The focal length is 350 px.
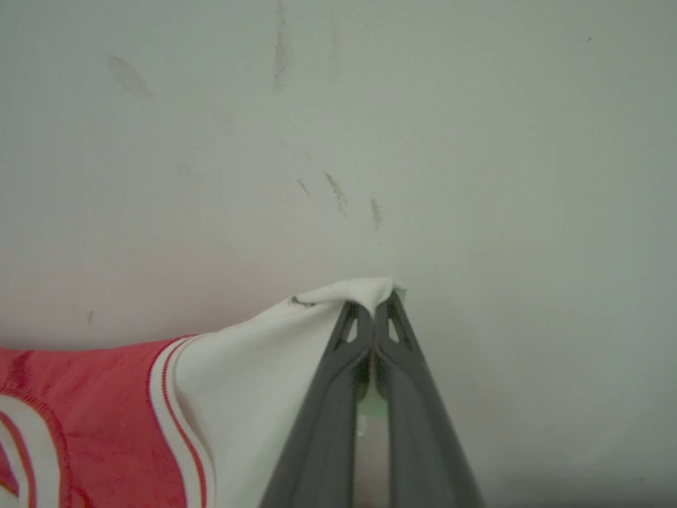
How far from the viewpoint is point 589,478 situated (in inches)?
10.63

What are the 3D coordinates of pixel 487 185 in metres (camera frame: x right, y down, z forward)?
(0.063, -0.029, 0.143)

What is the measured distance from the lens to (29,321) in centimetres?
22.5

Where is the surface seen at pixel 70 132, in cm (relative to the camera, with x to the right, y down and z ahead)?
(-11.3, -5.1, 15.4)

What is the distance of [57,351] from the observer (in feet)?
0.782

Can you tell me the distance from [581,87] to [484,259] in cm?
8.1

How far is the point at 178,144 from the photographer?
15.1cm

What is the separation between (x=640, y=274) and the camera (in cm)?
15.7

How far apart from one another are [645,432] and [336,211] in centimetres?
28.3

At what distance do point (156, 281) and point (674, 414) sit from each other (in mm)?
348

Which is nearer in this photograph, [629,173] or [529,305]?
[629,173]

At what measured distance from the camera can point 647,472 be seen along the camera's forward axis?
0.850ft

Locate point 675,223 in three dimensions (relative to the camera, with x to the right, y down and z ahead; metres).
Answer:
(0.152, -0.014, 0.140)

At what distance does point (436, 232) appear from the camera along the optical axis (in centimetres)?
15.9

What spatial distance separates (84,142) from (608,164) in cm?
22.1

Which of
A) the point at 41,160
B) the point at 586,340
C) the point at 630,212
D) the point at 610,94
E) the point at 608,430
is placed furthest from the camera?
the point at 608,430

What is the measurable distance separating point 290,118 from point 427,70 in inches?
2.16

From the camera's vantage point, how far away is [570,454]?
252 millimetres

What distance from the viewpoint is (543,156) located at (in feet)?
0.437

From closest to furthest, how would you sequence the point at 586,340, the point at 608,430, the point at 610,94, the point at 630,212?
1. the point at 610,94
2. the point at 630,212
3. the point at 586,340
4. the point at 608,430

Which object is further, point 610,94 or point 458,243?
point 458,243

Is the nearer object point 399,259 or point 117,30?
point 117,30

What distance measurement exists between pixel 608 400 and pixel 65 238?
1.105 ft
